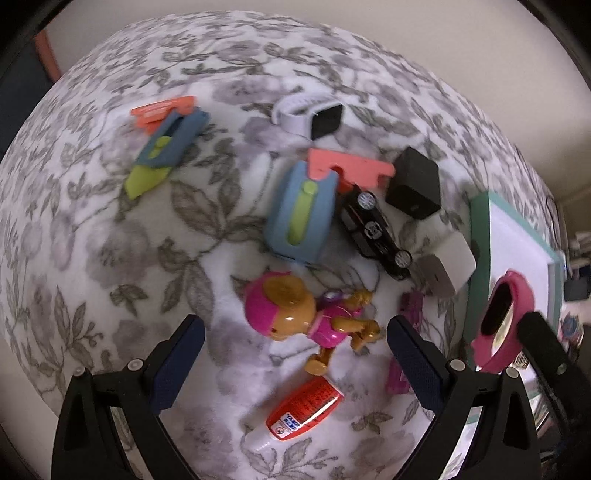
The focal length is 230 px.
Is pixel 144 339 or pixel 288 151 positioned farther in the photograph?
pixel 288 151

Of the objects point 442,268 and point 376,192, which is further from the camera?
point 376,192

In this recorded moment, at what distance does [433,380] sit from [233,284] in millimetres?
126

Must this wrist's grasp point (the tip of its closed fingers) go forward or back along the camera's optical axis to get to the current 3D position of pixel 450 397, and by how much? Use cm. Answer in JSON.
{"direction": "back", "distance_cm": 8.3}

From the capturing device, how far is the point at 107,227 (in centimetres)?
13.7

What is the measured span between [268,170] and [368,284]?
11.3cm

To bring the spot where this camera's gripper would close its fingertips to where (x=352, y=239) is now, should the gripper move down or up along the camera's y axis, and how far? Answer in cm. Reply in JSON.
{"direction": "up", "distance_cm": 4.4}

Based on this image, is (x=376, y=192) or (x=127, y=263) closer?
(x=127, y=263)

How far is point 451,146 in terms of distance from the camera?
0.680ft

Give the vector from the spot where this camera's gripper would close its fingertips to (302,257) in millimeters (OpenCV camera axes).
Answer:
(5, -33, 8)

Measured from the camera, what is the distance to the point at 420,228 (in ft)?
0.572

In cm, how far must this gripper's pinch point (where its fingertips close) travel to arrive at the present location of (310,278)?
3.0

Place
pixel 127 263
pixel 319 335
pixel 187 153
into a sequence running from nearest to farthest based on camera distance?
1. pixel 319 335
2. pixel 127 263
3. pixel 187 153

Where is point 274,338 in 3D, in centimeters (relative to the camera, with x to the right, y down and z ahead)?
(-1.1, 4.8, 12.1)

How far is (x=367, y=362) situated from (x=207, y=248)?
139 mm

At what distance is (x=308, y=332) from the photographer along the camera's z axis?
0.381 feet

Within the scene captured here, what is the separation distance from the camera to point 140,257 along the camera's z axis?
13.8 centimetres

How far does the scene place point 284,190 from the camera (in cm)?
14.7

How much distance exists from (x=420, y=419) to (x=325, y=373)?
11.2 cm

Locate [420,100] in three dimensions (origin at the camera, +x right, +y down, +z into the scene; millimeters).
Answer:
(171, -206, 219)

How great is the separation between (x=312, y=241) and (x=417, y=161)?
114 mm

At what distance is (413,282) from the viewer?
163 millimetres

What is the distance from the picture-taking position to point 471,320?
152mm

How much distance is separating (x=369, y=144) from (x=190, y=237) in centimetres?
17.3

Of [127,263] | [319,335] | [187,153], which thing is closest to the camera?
[319,335]

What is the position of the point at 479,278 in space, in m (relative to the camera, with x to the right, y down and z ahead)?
(0.168, 0.023, 0.155)

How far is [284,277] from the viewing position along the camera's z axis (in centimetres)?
11.5
